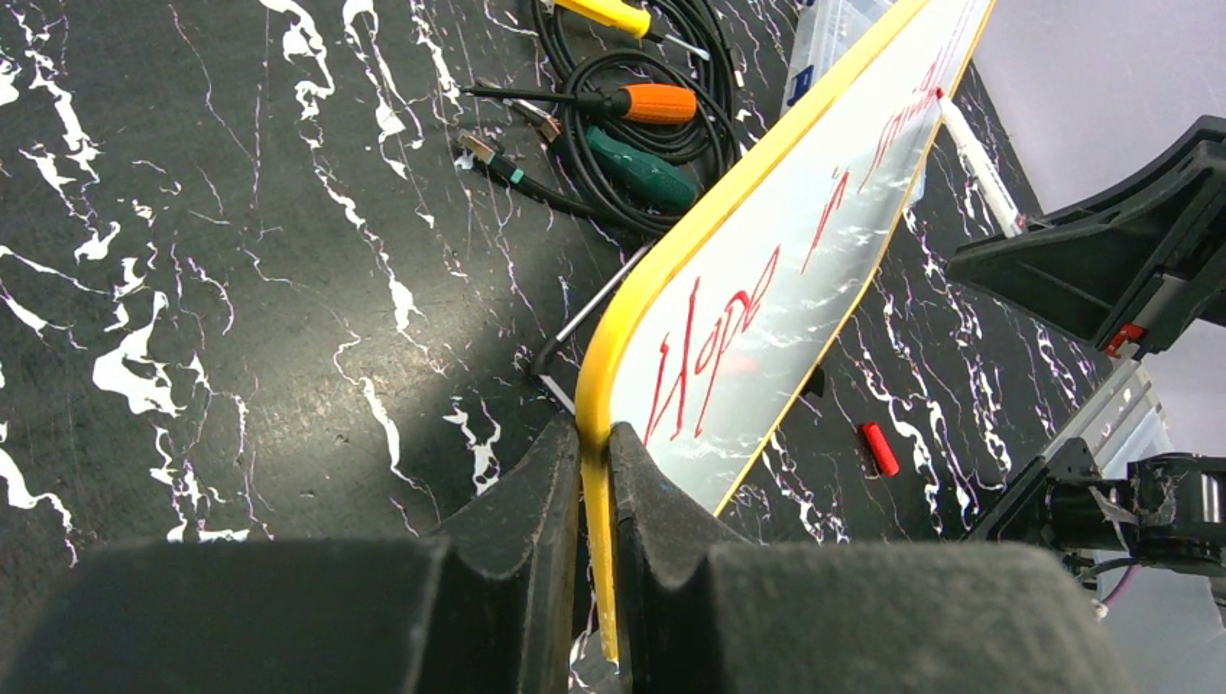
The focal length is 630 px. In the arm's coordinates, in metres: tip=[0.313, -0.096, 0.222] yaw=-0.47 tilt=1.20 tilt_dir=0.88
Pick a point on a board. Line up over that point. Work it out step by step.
Board: at (683, 346)
Spot straight below the gripper: (405, 478)
Error right in the picture ≈ 0.019 m
Error up in the picture ≈ 0.020 m
Picture right, in the arm's axes = (cos(yaw), sin(yaw)) = (cos(-0.47), sin(-0.47)) = (0.892, -0.453)
Picture up, in the arm's axes = (-sin(yaw), cos(yaw)) = (0.453, 0.892)
Move = error right · picture right + error up · picture up = 0.019 · (0.892, -0.453) + 0.020 · (0.453, 0.892) = (0.026, 0.009) m
Target = tip + move = (0.313, -0.096) + (0.026, 0.009) = (0.339, -0.087) m
Distance to move = √(0.026² + 0.009²) = 0.028 m
Lined up already (within 0.02 m)? 0.028 ≥ 0.02, so no
